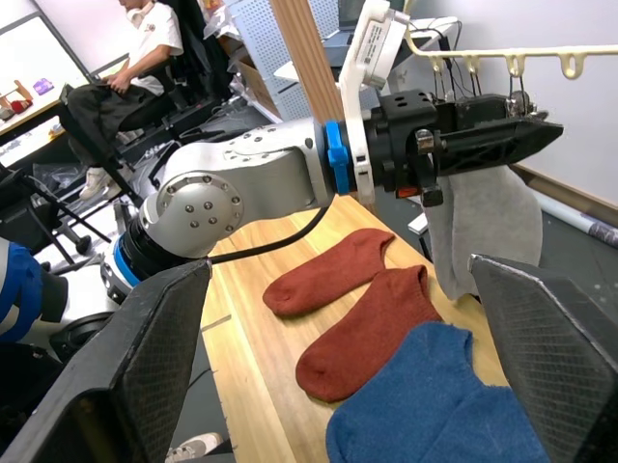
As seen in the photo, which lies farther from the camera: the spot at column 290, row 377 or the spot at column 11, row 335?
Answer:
the spot at column 290, row 377
